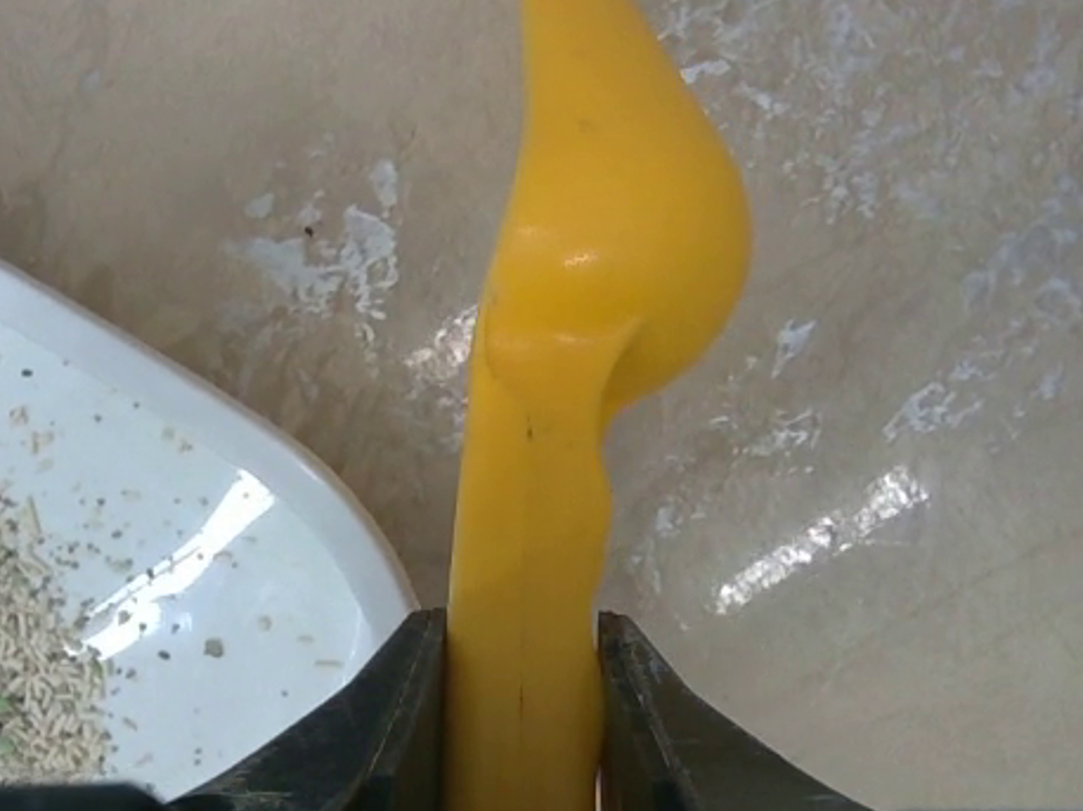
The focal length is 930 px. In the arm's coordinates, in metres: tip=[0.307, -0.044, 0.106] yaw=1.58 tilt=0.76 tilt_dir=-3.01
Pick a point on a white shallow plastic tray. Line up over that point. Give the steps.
White shallow plastic tray: pixel (202, 526)
Going straight down, the gripper lands at: (525, 634)
Offset right in the image: about -0.098 m
Offset up in the image: about 0.005 m
Image right, in the arm's axes = (cos(yaw), sin(yaw)) = (cos(1.58), sin(1.58)) = (-0.009, 1.000)
Image up, in the arm's axes = (-sin(yaw), cos(yaw)) = (-1.000, -0.009)
Move = offset right * image right + offset up * image up = -0.098 * (-0.009, 1.000) + 0.005 * (-1.000, -0.009) = (-0.004, -0.098) m
New position = tip + move = (0.307, -0.044) + (-0.004, -0.098) = (0.303, -0.142) m
Distance to move = sqrt((-0.004)^2 + (-0.098)^2) = 0.098 m
Already lined up (within 0.02 m)? 0.098 >= 0.02, so no
